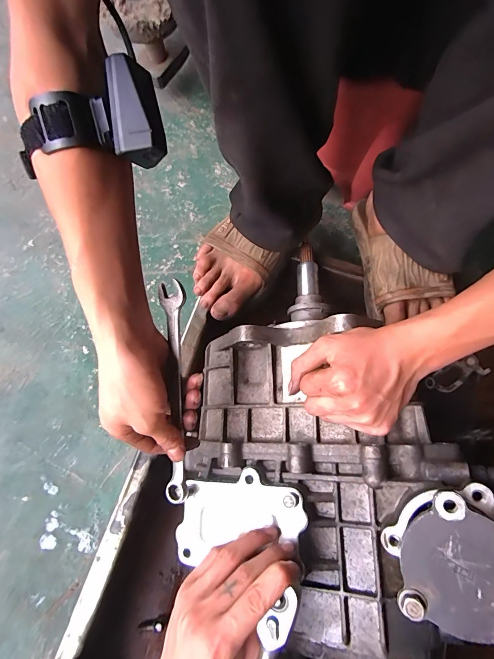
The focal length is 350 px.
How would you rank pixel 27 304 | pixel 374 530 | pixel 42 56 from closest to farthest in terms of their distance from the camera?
pixel 42 56 < pixel 374 530 < pixel 27 304

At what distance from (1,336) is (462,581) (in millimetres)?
619

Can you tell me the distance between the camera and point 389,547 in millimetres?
264

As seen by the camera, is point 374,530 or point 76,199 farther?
point 374,530

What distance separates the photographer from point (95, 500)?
47.4 centimetres

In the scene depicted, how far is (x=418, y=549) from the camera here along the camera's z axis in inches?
9.37

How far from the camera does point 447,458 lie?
0.294 m

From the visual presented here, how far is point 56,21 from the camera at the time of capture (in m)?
0.233

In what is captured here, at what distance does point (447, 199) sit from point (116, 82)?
10.61 inches

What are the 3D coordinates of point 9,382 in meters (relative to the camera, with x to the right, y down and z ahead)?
(-0.349, 0.079, 0.518)

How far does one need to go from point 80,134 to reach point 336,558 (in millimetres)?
391

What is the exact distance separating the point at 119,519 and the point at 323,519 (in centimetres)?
21.4

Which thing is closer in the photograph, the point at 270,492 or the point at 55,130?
the point at 55,130

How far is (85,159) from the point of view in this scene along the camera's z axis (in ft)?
0.834

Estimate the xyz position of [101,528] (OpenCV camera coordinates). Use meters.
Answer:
(-0.192, 0.263, 0.467)

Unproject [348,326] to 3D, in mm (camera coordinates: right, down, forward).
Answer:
(92, -3, 319)

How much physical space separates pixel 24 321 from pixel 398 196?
1.791ft

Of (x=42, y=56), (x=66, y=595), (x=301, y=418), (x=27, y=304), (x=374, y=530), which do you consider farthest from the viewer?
(x=27, y=304)

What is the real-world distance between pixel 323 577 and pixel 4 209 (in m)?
0.712

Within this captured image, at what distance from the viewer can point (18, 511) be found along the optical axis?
18.47 inches

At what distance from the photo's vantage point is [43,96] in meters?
0.240

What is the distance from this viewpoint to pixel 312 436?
333mm
